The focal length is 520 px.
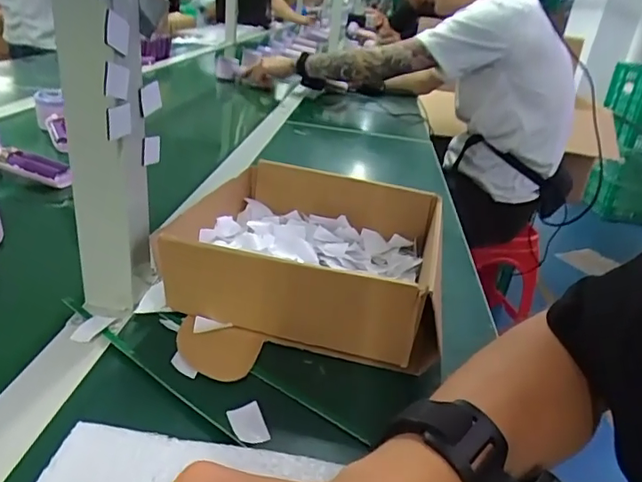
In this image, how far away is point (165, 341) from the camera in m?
0.381

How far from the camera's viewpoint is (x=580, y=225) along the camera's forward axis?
258.5cm

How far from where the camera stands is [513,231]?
54.75 inches

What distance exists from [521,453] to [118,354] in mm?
268

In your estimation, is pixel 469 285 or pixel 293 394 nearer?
pixel 293 394

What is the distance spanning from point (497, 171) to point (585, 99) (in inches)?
20.04

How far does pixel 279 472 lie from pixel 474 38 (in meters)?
1.063

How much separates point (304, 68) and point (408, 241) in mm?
833

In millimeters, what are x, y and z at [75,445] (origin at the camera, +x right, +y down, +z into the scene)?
(-136, 113, 286)

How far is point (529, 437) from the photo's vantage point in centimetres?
27.7

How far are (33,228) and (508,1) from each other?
116.5cm

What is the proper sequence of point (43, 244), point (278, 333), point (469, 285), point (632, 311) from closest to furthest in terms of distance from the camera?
point (632, 311), point (278, 333), point (469, 285), point (43, 244)

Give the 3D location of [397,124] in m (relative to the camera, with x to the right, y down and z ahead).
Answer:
(0.190, -0.289, 1.291)

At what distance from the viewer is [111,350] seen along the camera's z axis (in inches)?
14.58

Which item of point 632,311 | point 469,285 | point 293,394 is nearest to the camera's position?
point 632,311

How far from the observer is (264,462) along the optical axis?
11.28 inches

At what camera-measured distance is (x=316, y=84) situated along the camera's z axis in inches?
50.40

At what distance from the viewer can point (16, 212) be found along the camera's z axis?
2.104 feet

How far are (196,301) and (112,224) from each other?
85mm

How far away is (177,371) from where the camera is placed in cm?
35.6

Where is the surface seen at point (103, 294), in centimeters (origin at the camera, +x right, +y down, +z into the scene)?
(-17.2, 4.3, 41.0)

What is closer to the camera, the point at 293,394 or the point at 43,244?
the point at 293,394
